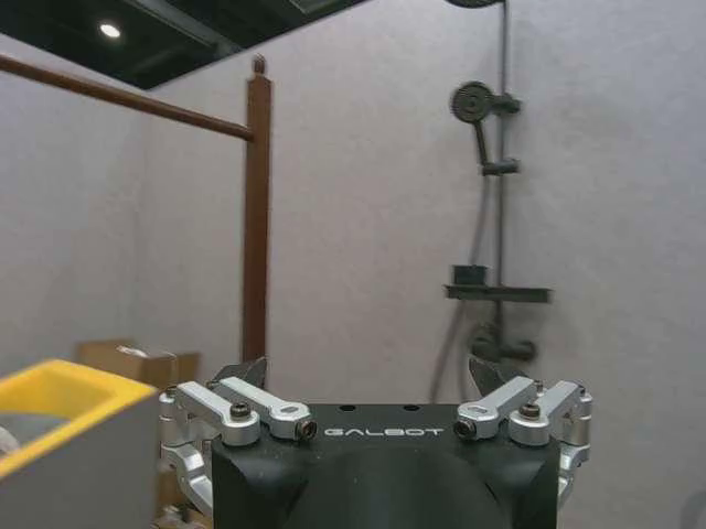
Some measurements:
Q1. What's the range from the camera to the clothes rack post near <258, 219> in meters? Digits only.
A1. 0.785

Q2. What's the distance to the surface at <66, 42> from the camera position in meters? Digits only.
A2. 5.090

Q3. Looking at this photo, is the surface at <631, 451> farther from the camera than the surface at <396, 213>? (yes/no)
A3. no

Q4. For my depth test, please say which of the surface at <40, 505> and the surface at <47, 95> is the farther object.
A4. surface at <47, 95>

